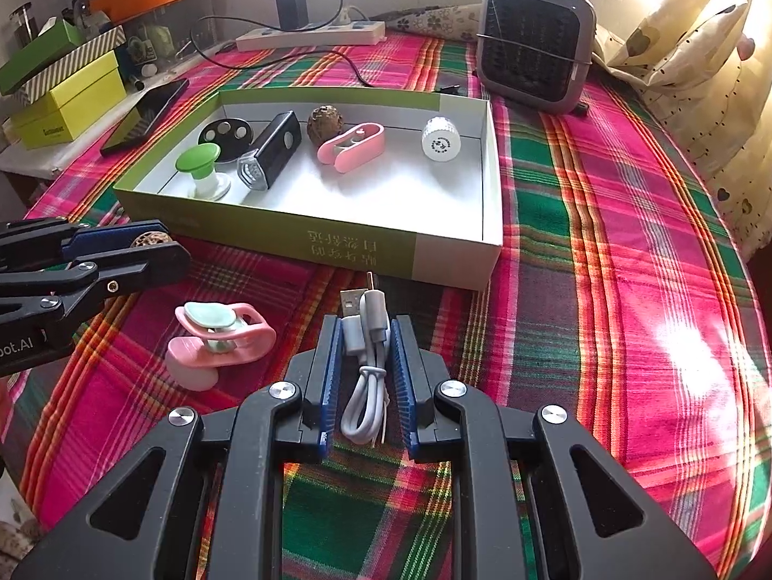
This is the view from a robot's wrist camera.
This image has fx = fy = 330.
The span of the pink clip located at (357, 146) along its longest direction is 0.048m.
The camera is separated from the pink clip located at (357, 146) by 0.216m.
The depth of the plaid cloth is 0.141m.
